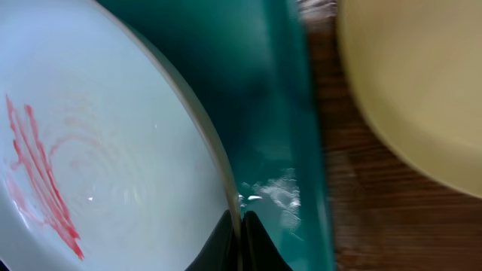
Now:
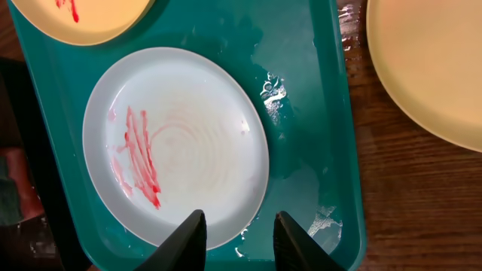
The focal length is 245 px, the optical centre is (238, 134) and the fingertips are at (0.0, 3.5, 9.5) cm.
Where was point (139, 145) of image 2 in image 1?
[36, 163]
